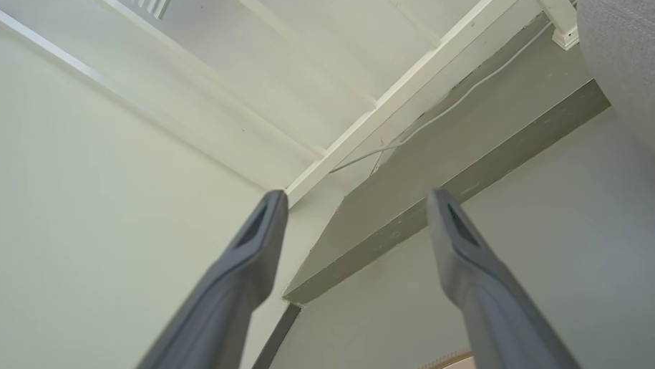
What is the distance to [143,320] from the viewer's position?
0.947 meters

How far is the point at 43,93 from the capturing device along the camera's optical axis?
2.728 feet

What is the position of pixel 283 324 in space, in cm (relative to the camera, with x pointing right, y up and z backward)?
(-13.3, -43.4, -110.6)

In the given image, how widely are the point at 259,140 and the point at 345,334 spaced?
0.577 metres

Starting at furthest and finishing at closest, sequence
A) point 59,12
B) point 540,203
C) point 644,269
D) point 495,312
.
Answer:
1. point 59,12
2. point 540,203
3. point 644,269
4. point 495,312

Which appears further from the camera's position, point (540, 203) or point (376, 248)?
point (376, 248)

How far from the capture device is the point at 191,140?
0.942 m

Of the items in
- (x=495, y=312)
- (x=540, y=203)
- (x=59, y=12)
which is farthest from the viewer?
(x=59, y=12)

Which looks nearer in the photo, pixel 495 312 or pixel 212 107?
pixel 495 312

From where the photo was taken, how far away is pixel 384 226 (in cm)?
85.3

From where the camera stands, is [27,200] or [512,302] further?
[27,200]

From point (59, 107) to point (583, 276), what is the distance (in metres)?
1.120

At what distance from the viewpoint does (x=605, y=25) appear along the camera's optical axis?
0.984ft

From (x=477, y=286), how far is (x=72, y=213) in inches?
40.40

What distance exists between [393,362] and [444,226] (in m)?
0.706

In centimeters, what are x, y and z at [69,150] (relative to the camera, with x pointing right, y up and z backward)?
(-62.4, 8.1, -85.8)

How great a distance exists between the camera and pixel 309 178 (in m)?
0.958

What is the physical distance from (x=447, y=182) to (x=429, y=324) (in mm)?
288

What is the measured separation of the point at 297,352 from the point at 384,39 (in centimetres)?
90.7

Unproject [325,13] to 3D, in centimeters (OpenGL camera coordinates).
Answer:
(-0.4, 45.6, -91.4)

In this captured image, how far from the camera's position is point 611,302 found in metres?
0.437

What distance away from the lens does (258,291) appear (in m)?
0.087

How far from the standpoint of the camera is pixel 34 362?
0.847 meters
